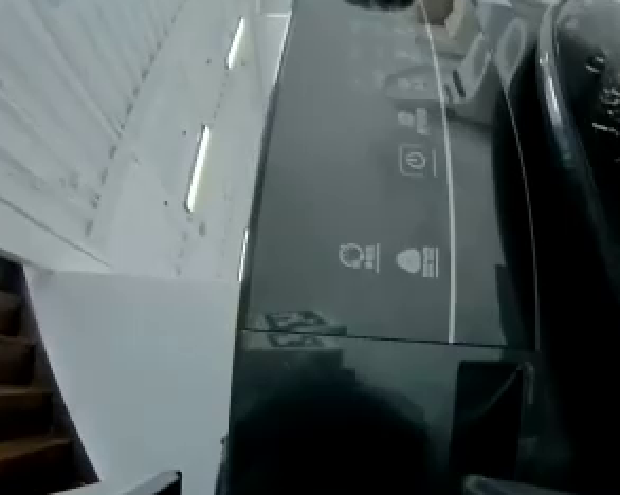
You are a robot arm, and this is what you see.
Q1. How far off is the point at [180, 172] from whoever took this picture in meters? No need to be exact.
A1. 4.0 m

Q2. Give me the depth of the point at [170, 178]. Answer in meters. No need to be exact.
A2. 3.7 m

Q3. Along the viewing direction, how far away is the point at [119, 314] in meters? No need to be exact.
A3. 1.5 m

Q4. Do you think the point at [161, 424] or the point at [183, 130] is closer to the camera?
A4. the point at [161, 424]

Q5. Tell me the distance between the point at [119, 314] and the point at [170, 178]. Answer in meters. No need to be exact.
A5. 2.5 m

Q6. Determine the distance from the point at [183, 130] to the point at [161, 424]. Answer in meters. No need to be exact.
A6. 3.6 m

